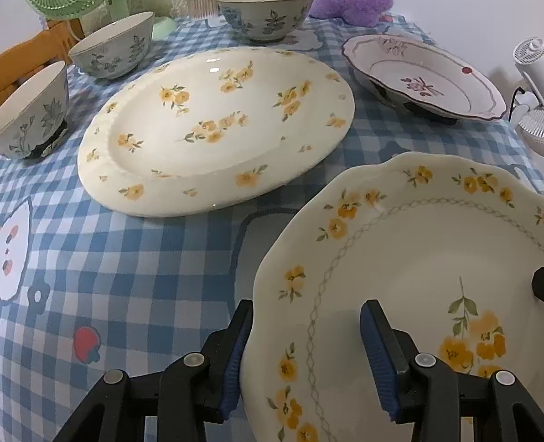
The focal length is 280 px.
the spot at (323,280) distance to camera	12 centimetres
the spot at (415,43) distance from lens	26 centimetres
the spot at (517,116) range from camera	41 centimetres
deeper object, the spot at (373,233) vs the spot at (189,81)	The spot at (189,81)
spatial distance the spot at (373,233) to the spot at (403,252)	2 centimetres
